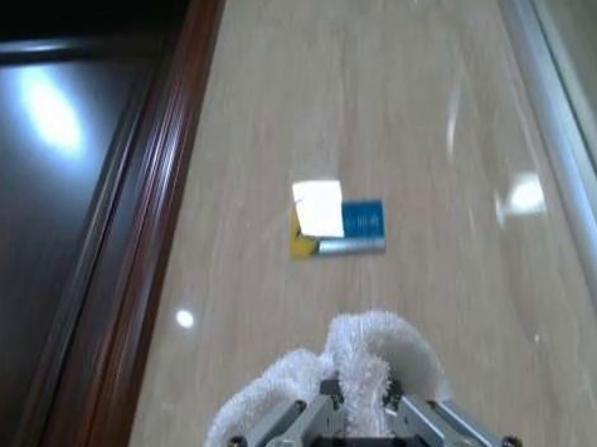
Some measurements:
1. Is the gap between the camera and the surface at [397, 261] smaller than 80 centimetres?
yes
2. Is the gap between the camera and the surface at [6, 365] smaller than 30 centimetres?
no
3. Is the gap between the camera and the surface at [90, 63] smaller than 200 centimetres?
yes
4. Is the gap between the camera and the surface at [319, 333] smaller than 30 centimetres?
no
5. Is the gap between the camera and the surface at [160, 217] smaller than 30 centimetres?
no
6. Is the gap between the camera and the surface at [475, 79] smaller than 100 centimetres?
yes
